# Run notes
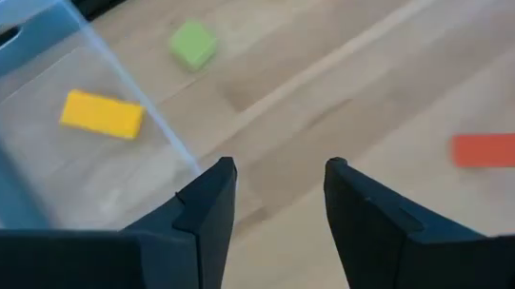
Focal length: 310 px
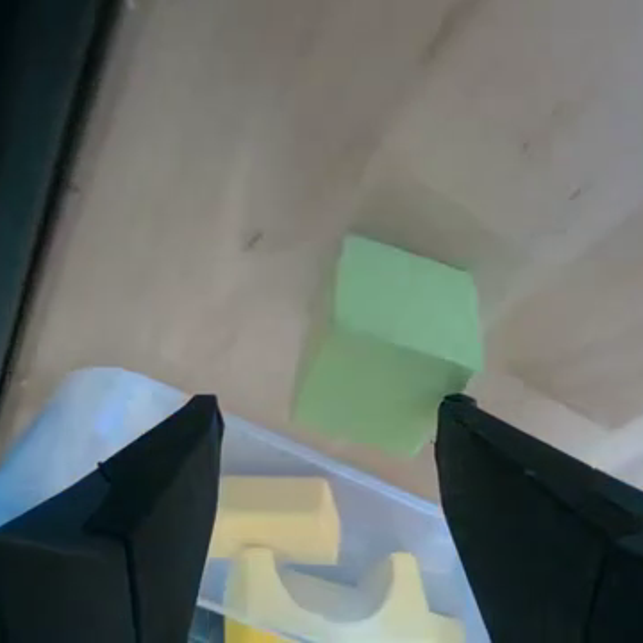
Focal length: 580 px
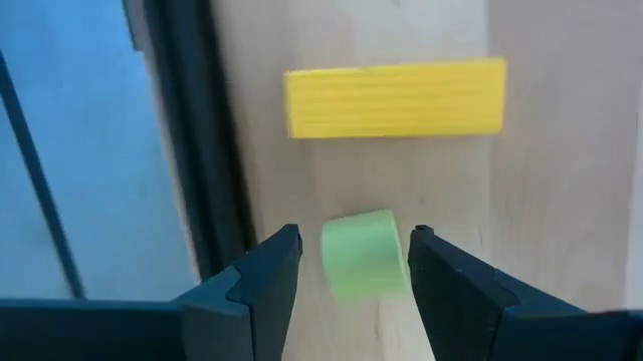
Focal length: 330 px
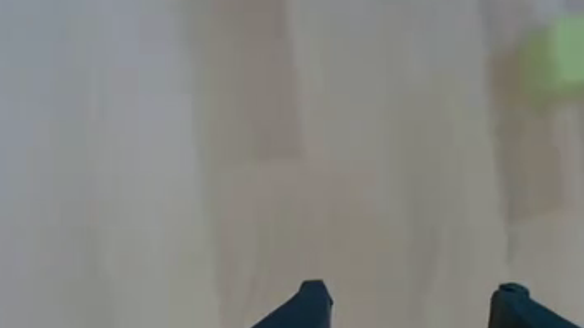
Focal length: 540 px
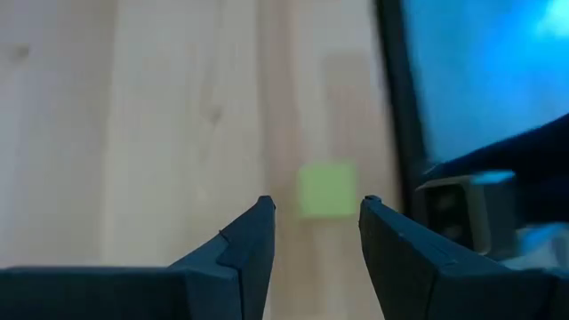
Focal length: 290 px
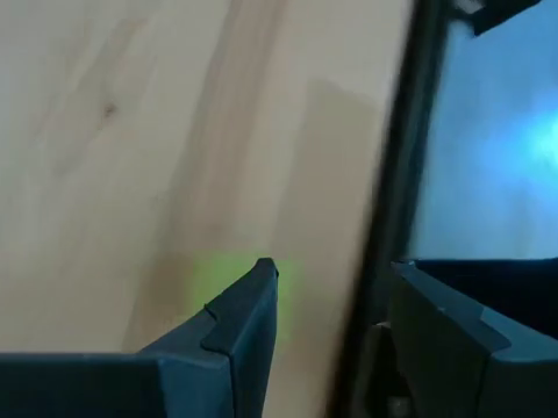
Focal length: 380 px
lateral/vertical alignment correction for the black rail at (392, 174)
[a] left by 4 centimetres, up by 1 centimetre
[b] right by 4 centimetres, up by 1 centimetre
[b] right by 4 centimetres, up by 1 centimetre
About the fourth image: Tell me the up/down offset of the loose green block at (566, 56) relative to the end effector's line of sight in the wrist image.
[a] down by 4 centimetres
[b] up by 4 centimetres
[b] up by 4 centimetres
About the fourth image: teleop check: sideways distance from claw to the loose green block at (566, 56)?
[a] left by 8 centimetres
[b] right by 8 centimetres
[b] right by 8 centimetres
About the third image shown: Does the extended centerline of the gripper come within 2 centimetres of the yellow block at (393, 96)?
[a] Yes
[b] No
[b] No
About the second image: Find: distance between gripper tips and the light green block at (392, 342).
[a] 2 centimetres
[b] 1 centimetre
[a] 2 centimetres
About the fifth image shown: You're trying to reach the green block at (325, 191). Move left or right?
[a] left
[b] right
[b] right
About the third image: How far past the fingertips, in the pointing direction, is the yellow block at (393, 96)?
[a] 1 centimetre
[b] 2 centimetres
[b] 2 centimetres
